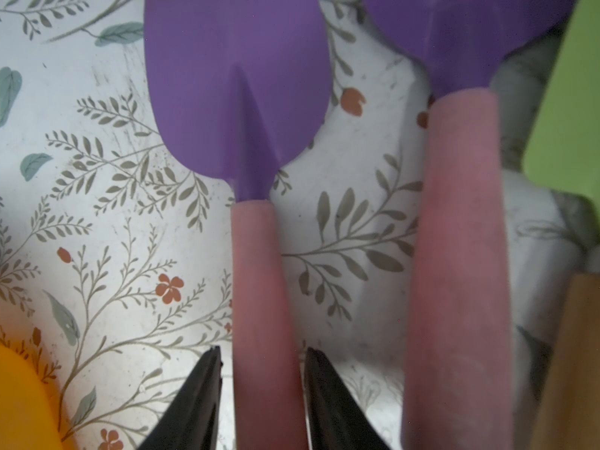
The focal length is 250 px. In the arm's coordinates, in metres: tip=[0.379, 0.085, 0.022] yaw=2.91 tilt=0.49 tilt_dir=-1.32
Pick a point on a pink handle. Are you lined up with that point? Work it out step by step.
Pink handle: at (458, 407)
Spot straight below the gripper: (267, 364)
Error right in the image ≈ 0.054 m
Error up in the image ≈ 0.008 m (measured parallel to the ground, though from here the point appears below the landing spot)
Image right, in the arm's axes = (cos(yaw), sin(yaw)) = (cos(2.91), sin(2.91)) = (-0.973, 0.230)
Image up, in the arm's axes = (-sin(yaw), cos(yaw)) = (-0.230, -0.973)
Move = error right · image right + error up · image up = 0.054 · (-0.973, 0.230) + 0.008 · (-0.230, -0.973) = (-0.054, 0.005) m
New position = tip + move = (0.379, 0.085) + (-0.054, 0.005) = (0.325, 0.090) m
Length of the move = √((-0.054)² + 0.005²) = 0.054 m
Lined up (within 0.02 m)? 0.054 ≥ 0.02, so no
